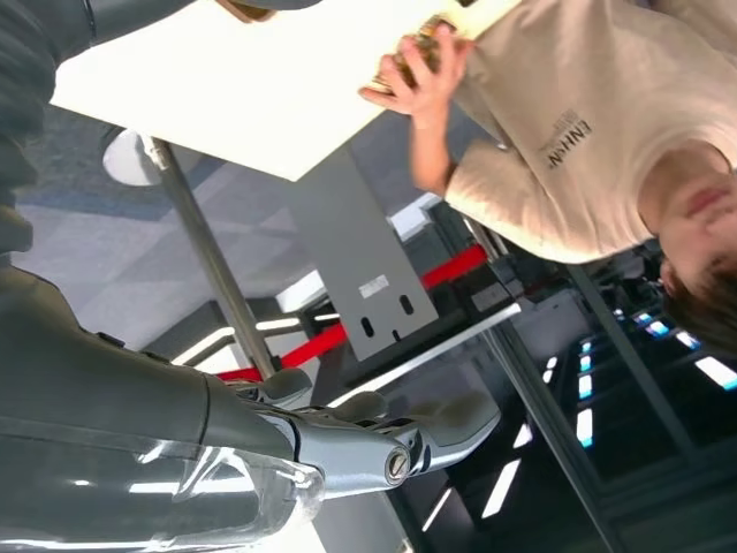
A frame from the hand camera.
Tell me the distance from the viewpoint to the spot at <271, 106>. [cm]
52.6
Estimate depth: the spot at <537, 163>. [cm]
82.4
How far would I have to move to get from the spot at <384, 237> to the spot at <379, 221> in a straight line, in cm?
4.2
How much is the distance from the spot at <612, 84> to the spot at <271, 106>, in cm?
55.1
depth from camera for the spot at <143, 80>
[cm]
40.8
